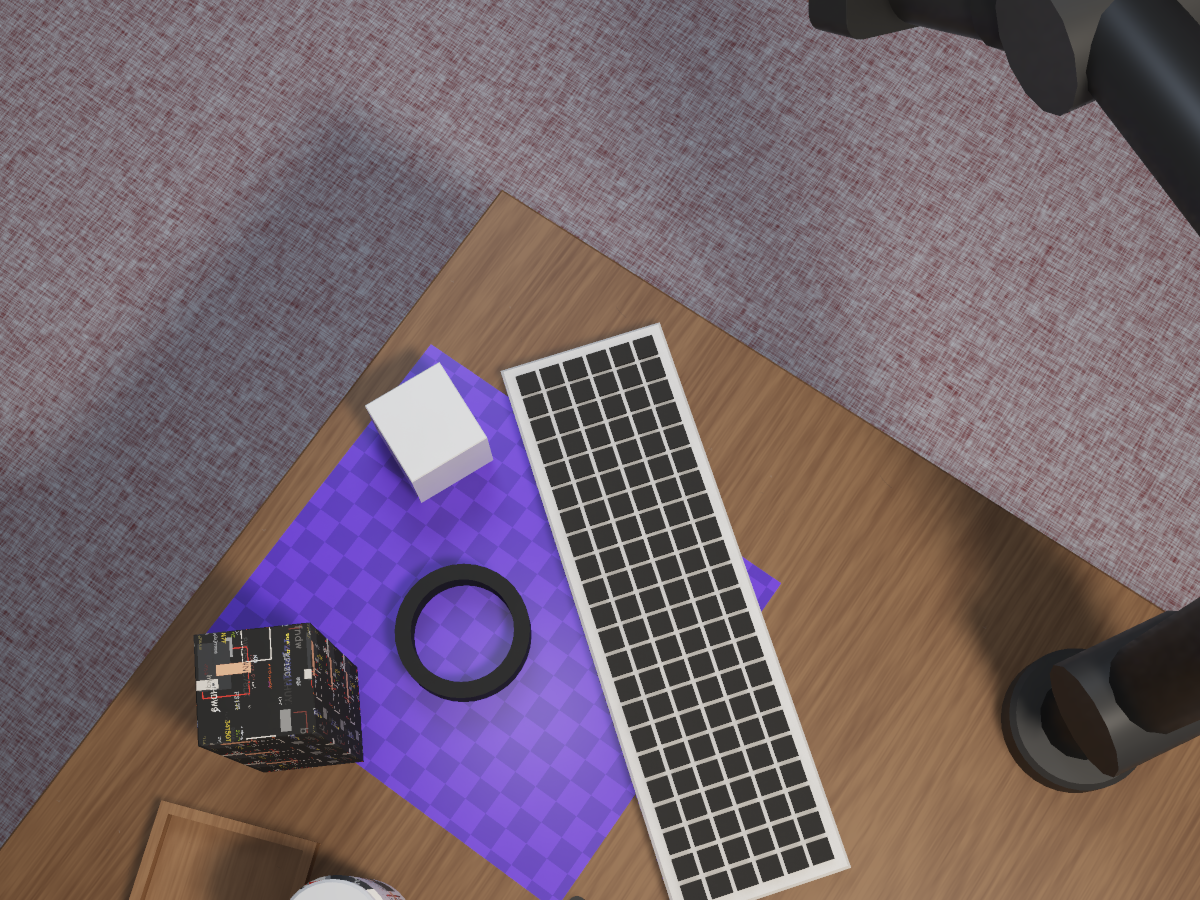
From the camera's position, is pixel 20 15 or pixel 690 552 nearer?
pixel 690 552

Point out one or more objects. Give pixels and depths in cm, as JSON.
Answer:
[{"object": "box", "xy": [277, 698], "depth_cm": 102.7}]

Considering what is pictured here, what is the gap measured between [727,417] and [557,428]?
0.435ft

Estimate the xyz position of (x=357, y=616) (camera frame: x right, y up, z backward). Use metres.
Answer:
(-0.182, -0.125, -1.242)

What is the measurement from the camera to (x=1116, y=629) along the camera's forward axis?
1234 millimetres

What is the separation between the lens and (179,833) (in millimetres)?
1197

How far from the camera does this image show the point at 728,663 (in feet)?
3.98

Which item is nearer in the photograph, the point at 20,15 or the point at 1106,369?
the point at 1106,369

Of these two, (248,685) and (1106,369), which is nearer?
(248,685)

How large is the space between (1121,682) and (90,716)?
4.061 ft

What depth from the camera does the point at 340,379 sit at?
6.394 ft

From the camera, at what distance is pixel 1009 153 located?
2.02 metres

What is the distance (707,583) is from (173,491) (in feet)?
2.94

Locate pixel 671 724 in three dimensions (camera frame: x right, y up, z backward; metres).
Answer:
(0.052, -0.200, -1.201)

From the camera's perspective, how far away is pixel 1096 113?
2.03m

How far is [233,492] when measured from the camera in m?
1.91

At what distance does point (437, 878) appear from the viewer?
1.19 m

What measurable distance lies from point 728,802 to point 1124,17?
62.3 centimetres
